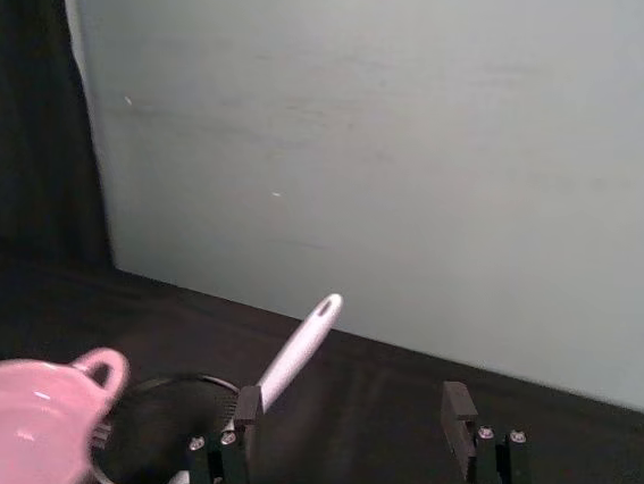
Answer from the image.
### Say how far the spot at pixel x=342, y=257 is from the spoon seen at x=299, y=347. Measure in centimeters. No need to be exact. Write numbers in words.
Fifty-nine centimetres.

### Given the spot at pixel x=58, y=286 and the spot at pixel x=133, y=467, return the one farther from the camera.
The spot at pixel x=58, y=286.

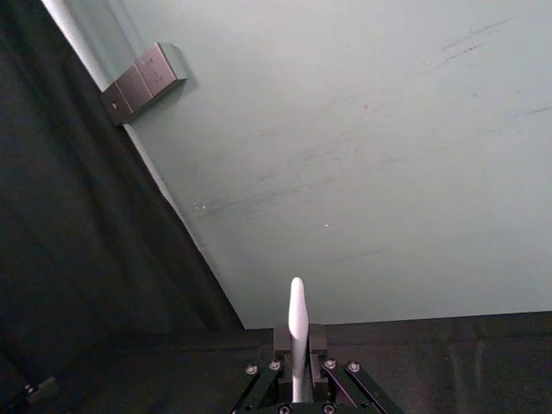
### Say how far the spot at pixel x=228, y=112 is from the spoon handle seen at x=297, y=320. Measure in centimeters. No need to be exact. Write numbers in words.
Sixty-eight centimetres.

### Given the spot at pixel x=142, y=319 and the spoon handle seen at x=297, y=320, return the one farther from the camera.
The spot at pixel x=142, y=319.

